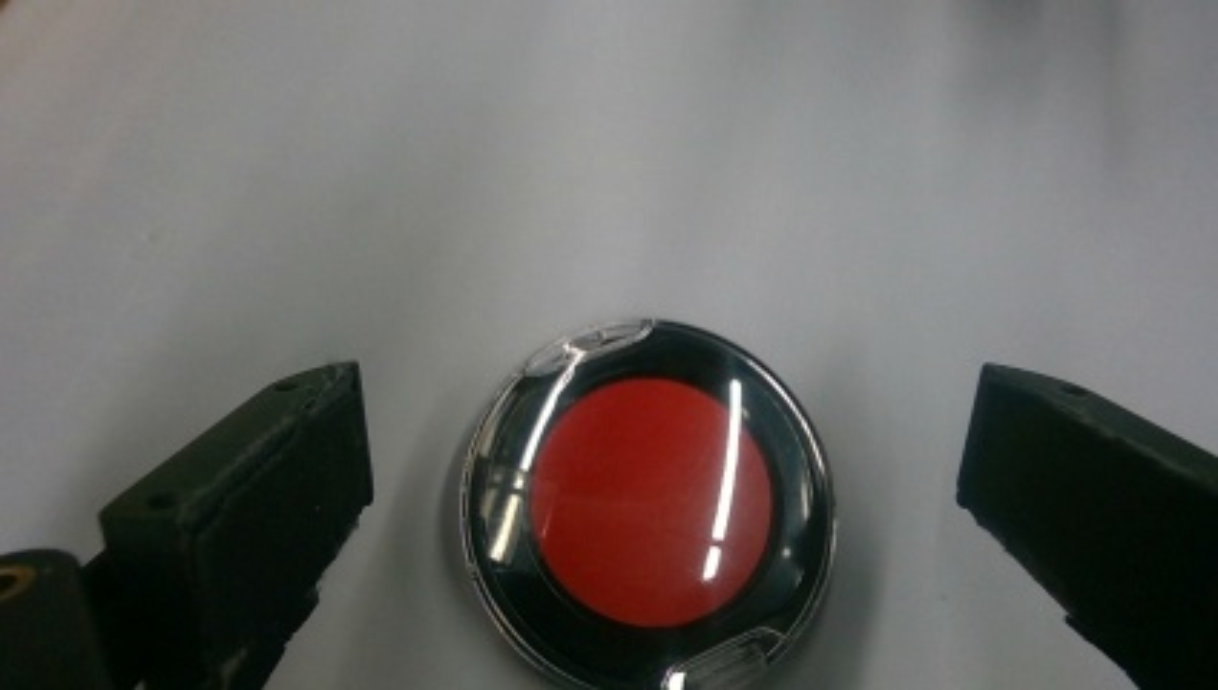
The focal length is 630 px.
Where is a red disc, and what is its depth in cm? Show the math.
Position in the image: (653, 504)
Edges: (652, 380), (652, 625)
Apparent span = 625 - 380 = 245 px
Actual span: about 4.0 cm
Distance = focal length * actual span / apparent span = 630 * 4.0 / 245 = 10.3 cm
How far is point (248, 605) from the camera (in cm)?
6.2
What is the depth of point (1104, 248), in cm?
13.9
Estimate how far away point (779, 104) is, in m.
0.148
